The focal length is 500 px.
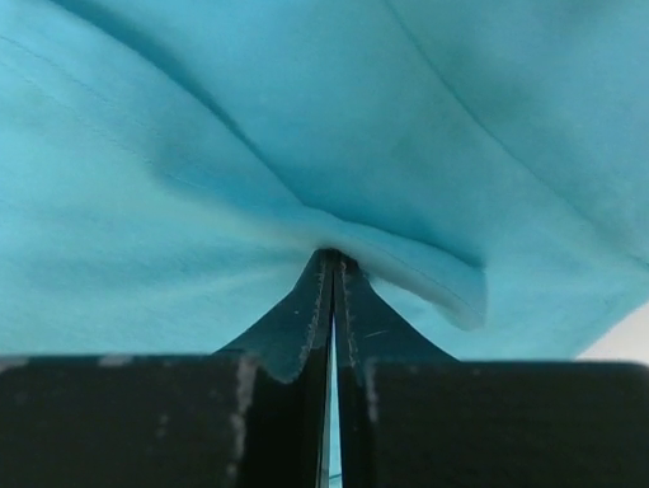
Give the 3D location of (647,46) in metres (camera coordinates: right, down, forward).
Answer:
(0.094, -0.058, 0.140)

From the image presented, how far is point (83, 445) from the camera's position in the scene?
38mm

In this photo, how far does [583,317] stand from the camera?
0.191 meters

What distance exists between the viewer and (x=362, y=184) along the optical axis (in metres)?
0.164

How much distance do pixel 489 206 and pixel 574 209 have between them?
0.029m

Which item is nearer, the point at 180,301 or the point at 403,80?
the point at 403,80

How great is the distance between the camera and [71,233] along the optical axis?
172 mm

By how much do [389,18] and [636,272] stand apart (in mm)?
131

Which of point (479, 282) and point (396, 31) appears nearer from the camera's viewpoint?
point (396, 31)

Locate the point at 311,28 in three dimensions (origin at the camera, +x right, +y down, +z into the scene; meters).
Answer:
(-0.003, -0.060, 0.136)

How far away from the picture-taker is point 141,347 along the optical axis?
0.612 ft

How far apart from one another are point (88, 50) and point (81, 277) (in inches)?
3.31

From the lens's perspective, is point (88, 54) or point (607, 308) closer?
point (88, 54)

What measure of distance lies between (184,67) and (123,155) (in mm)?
32

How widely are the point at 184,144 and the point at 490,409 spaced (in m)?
0.132

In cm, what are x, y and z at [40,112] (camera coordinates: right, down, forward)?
(-8.3, -3.9, 14.5)

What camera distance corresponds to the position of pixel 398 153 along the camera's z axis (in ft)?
0.523

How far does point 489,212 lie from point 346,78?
0.070 m

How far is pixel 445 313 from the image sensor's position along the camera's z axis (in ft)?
0.590

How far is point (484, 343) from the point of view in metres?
0.189

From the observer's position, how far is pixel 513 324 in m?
0.182
